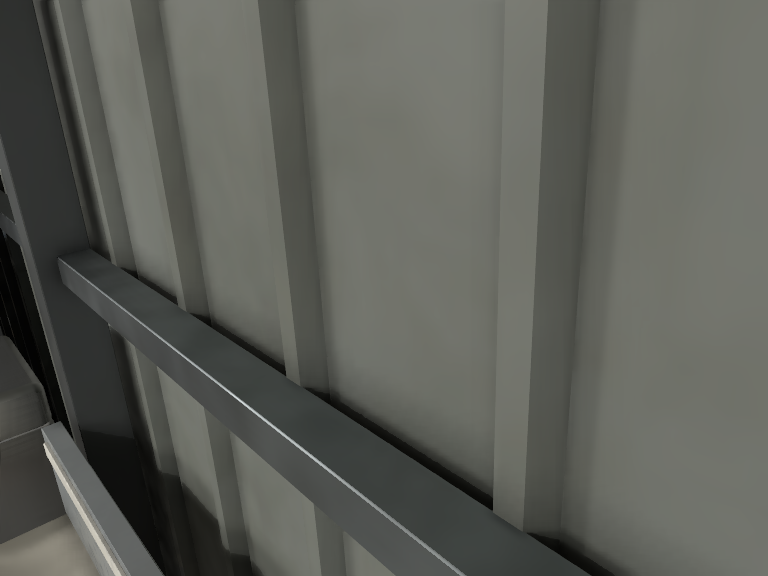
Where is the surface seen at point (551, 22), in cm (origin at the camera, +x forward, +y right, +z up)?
(24.9, 6.9, 11.0)

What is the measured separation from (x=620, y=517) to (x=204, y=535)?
810 millimetres

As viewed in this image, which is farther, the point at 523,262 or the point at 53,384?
the point at 53,384

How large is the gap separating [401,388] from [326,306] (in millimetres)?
96

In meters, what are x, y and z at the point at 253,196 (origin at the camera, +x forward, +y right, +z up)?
(0.529, -0.114, 0.080)

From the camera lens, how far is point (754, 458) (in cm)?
25.5

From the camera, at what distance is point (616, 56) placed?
253 mm

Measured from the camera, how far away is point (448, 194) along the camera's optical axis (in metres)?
0.35

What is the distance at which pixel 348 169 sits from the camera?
1.360 ft

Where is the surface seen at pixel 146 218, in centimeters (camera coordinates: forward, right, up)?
(75.8, -29.9, 8.7)

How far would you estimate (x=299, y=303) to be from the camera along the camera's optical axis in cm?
48.5

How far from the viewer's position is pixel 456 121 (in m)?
0.33

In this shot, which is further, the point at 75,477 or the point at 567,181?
the point at 75,477

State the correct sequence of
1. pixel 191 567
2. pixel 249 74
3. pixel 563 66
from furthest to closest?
1. pixel 191 567
2. pixel 249 74
3. pixel 563 66

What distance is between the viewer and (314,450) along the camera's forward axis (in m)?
0.43

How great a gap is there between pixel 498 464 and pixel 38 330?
1.65m

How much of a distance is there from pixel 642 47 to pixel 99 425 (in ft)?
3.33

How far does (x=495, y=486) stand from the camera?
354 mm

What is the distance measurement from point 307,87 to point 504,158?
19.6 centimetres

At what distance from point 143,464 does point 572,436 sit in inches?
40.79

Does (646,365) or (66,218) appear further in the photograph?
(66,218)

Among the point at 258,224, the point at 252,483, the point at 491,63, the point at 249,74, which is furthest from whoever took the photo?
the point at 252,483

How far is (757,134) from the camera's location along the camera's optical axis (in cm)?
22.2
